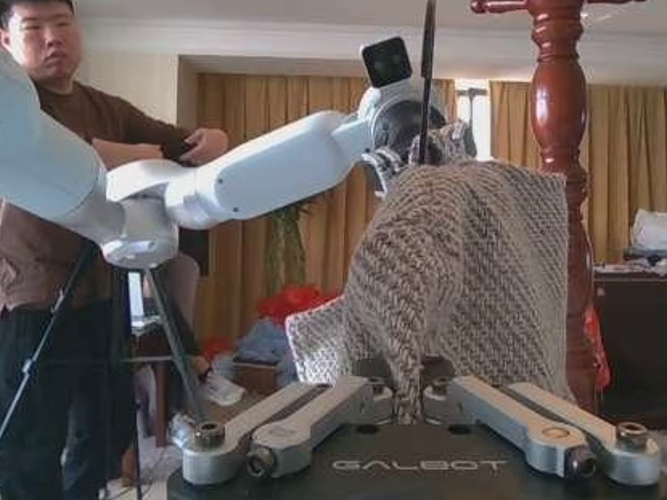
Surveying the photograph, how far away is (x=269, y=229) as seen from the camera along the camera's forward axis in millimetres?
4949

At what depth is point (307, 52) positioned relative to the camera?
176.63 inches

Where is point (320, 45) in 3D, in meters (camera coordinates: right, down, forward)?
(-0.090, -1.471, 4.482)

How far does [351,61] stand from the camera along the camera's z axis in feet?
15.06

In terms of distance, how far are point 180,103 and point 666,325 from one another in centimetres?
349.5

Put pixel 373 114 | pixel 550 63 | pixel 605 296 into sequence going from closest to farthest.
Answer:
pixel 373 114
pixel 550 63
pixel 605 296

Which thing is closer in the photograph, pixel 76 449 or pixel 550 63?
pixel 550 63

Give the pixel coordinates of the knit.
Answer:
[463,270]

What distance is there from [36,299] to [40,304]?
0.02 m

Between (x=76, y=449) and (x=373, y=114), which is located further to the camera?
(x=76, y=449)

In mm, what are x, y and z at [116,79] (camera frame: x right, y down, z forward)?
(-1532, -1210, 4484)

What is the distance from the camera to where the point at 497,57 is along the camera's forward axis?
14.869ft

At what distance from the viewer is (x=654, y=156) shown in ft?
16.39

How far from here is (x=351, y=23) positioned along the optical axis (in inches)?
173.48

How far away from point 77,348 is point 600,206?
439.0cm

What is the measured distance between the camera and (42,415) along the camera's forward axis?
1683 mm

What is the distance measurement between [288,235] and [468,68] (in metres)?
1.90

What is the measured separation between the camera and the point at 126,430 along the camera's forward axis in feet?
6.57
